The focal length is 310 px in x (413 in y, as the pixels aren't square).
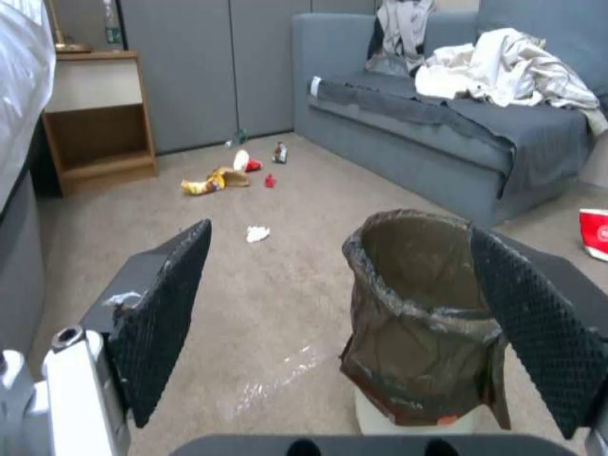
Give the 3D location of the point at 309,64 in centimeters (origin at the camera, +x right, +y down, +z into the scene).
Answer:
(4.2, -76.0, 183.3)

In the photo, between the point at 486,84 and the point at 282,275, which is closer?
the point at 282,275

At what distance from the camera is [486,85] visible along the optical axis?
1.252 meters

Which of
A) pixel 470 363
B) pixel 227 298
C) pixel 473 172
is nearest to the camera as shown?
pixel 470 363

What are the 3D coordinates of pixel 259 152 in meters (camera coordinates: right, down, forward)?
(-0.240, -0.349, 1.756)

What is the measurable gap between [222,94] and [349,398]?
62.54 inches

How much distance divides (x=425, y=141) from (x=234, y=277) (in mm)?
835

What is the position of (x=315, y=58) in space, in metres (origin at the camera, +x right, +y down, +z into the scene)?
(0.076, -0.790, 1.837)

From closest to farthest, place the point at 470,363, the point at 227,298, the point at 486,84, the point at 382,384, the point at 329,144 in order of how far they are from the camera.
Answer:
the point at 470,363
the point at 382,384
the point at 227,298
the point at 486,84
the point at 329,144

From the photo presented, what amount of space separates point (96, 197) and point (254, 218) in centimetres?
72.2

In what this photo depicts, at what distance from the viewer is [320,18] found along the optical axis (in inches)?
70.49

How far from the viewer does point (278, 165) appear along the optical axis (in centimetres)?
160.4

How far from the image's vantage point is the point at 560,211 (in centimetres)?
118.8

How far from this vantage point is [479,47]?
4.213 ft

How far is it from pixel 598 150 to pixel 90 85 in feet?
7.067

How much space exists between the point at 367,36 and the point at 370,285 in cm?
188.9

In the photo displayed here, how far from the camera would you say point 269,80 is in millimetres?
1918

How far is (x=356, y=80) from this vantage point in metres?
1.627

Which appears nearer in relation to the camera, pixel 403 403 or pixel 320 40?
pixel 403 403

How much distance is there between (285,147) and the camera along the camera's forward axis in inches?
72.19

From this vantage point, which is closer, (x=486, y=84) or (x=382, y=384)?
(x=382, y=384)

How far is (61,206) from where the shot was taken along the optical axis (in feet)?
4.037

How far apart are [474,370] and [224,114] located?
5.788 ft
